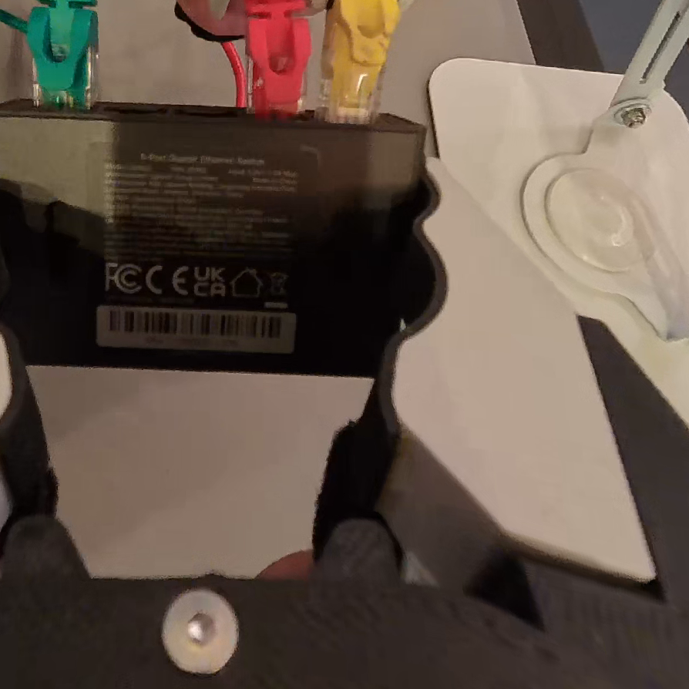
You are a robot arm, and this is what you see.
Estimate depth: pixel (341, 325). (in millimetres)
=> 127 millimetres
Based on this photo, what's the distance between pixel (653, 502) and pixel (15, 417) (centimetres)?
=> 6.8 centimetres
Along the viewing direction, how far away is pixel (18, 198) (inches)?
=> 4.0 inches
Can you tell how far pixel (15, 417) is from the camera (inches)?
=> 2.7 inches
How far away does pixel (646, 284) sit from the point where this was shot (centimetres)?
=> 38.2 centimetres
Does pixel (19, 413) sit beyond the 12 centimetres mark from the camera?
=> no
